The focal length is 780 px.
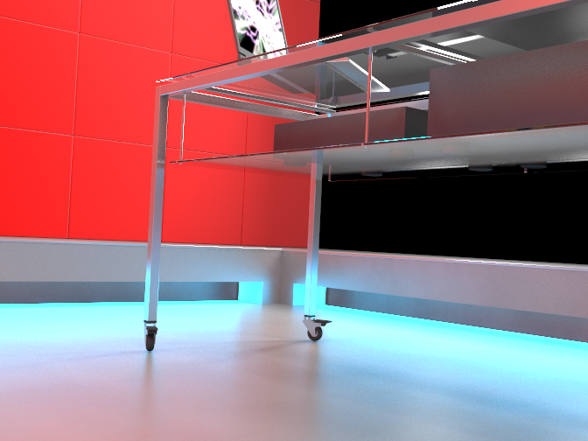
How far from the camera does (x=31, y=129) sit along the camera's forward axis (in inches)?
145

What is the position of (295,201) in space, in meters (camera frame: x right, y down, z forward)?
(0.01, -0.11, 4.65)

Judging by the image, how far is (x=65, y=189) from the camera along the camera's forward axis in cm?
379

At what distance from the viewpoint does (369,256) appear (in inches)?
123

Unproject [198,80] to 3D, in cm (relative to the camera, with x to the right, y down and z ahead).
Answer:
(-23, -33, 185)

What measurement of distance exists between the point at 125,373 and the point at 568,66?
1.07 meters

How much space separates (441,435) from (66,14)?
318cm

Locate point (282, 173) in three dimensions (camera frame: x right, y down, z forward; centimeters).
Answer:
(-3, -13, 210)

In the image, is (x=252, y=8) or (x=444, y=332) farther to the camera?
(x=444, y=332)

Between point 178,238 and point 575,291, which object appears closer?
point 575,291

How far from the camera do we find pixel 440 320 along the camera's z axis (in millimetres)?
3071

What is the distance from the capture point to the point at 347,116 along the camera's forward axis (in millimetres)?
1654

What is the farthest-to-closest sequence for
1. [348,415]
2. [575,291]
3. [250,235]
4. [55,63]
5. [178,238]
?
[250,235], [178,238], [55,63], [575,291], [348,415]

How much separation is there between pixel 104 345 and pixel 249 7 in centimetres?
94

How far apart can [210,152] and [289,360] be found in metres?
2.50

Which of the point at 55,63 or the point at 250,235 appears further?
the point at 250,235

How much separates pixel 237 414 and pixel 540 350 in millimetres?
1296

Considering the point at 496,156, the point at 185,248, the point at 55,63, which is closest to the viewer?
the point at 496,156

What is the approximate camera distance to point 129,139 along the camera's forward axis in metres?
3.99

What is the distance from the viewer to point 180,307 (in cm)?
319

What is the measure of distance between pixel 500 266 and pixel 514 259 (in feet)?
3.15

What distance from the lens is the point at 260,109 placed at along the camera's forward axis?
7.19 feet

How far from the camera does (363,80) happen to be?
1837 mm
